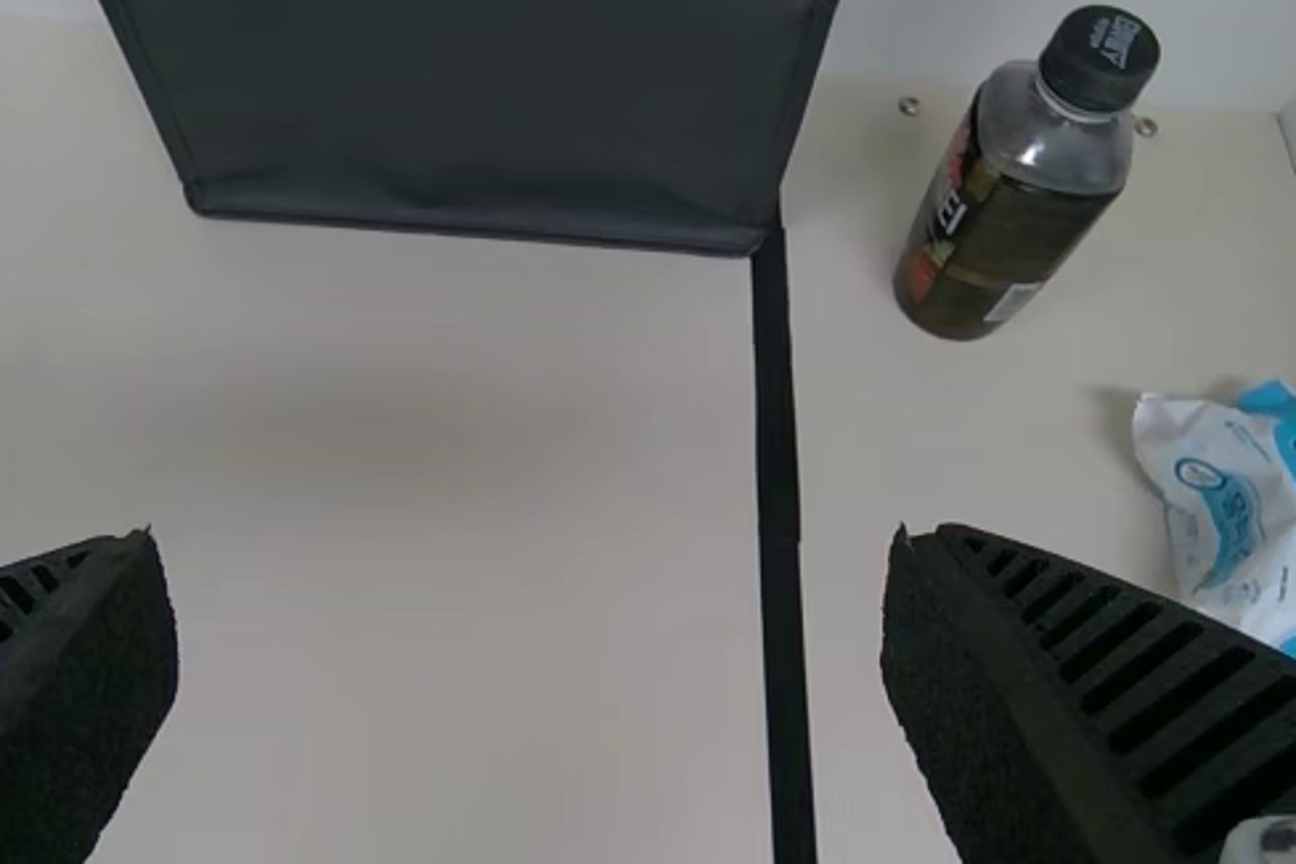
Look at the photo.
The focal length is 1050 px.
If the black strip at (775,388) started tipping sideways toward the bottle at (1040,155), which side of the black strip, left or right as the camera sees it, would need a brace?
right

If the photo were rotated 180 degrees, which side of the bottle at (1040,155) would the black strip be on, left or right?
right

